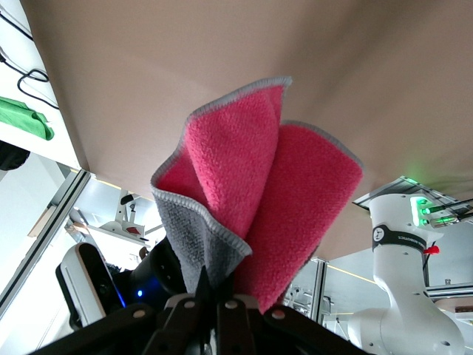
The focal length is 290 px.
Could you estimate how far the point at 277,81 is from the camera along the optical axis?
0.661 ft

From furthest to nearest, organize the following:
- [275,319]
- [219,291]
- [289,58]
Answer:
[289,58] > [219,291] > [275,319]

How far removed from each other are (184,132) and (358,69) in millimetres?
442

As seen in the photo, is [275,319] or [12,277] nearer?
[275,319]

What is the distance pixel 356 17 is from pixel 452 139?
0.336 m

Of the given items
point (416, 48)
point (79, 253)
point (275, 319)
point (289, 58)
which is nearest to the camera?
point (275, 319)

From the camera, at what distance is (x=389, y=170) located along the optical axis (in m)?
0.708

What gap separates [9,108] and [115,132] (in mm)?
367

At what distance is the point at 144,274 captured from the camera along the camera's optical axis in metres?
0.273

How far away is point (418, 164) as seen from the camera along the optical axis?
0.660 meters

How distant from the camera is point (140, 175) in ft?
3.664

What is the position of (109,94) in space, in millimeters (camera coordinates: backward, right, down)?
(-747, -338, -220)

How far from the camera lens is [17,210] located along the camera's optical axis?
8.004ft

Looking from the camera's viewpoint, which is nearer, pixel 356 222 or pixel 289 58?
pixel 289 58

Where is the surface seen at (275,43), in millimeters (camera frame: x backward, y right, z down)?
(-501, 65, -238)

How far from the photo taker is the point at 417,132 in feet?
1.914

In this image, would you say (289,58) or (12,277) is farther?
(12,277)

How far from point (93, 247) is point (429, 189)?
30.49 inches

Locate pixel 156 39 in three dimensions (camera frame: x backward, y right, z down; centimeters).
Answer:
(-56.1, -16.2, -27.4)

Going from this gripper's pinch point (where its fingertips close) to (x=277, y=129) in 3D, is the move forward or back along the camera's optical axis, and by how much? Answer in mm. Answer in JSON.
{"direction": "forward", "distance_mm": 28}

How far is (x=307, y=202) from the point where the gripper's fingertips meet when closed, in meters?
0.071

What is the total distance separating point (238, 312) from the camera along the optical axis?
0.111 m

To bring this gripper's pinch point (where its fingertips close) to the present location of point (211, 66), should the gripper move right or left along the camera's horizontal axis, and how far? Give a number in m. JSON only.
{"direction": "left", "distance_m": 0.043}

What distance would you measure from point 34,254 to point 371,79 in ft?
3.902

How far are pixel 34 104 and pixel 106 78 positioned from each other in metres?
0.366

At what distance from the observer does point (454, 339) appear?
546mm

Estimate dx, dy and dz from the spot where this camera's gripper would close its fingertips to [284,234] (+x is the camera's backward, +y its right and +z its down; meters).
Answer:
(-0.003, 0.038, -0.027)
